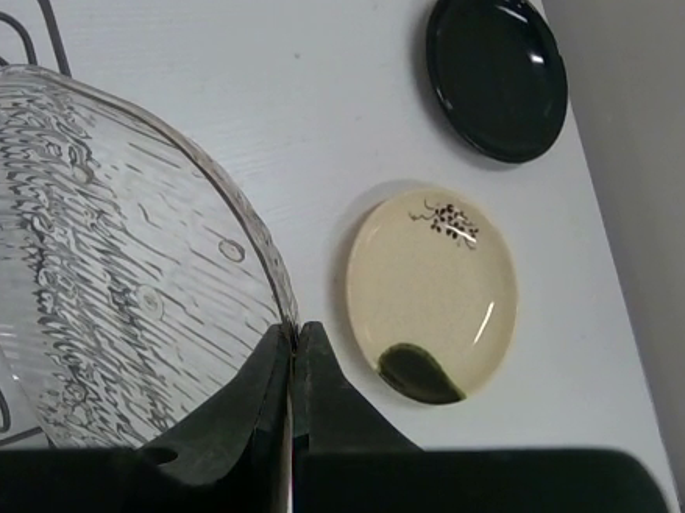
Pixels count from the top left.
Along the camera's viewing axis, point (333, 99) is 428 mm out.
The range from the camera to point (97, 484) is 32 mm.
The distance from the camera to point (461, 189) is 479 mm.
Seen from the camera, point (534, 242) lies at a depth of 514 mm.
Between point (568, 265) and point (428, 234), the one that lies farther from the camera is point (568, 265).
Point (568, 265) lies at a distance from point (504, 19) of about 212 mm.
